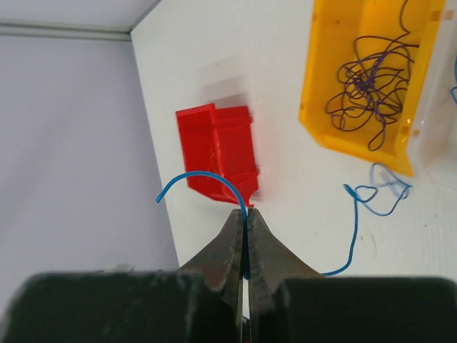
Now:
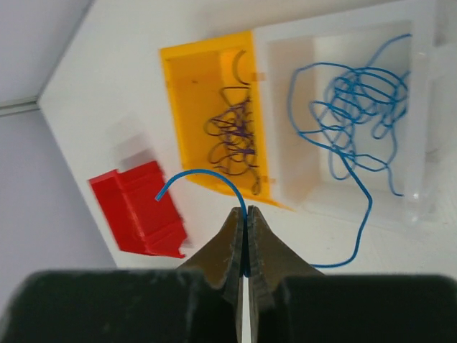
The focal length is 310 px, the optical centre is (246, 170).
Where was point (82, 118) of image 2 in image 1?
[176, 53]
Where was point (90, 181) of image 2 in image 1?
[177, 113]
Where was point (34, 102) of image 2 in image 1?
[127, 32]
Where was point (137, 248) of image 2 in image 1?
[207, 189]
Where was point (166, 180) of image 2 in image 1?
[252, 128]
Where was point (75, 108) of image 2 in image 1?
[170, 42]
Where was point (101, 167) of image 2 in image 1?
[182, 106]
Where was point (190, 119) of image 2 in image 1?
[323, 60]
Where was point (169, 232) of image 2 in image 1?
[245, 179]
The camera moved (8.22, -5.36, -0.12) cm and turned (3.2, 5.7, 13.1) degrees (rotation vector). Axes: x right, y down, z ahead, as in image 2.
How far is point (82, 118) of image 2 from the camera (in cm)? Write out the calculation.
Match in image 1: (176, 53)
Lens distortion: small
Without the rotation = (176, 53) rotated by (-3.2, -5.7, -13.1) degrees = (121, 91)
Parallax in x = 121 − 82 = 39 px
Pixels from centre = 121 − 246 = -125 px
Depth = (focal length × move right − pixels from centre × move ahead) ÷ parallax = (310 × 8.22 − (-125) × (-0.12)) ÷ 39 = (2548.2 − 15) ÷ 39 = 2533.2 ÷ 39 = 65.0 cm
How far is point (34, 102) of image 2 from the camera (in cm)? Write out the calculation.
Match in image 1: (127, 32)
Lens distortion: small
Without the rotation = (127, 32) rotated by (-3.2, -5.7, -13.1) degrees = (66, 81)
Parallax in x = 66 − 34 = 32 px
Pixels from centre = 66 − 246 = -180 px
Depth = (focal length × move right − pixels from centre × move ahead) ÷ parallax = (310 × 8.22 − (-180) × (-0.12)) ÷ 32 = (2548.2 − 21.6) ÷ 32 = 2526.6 ÷ 32 = 79.0 cm
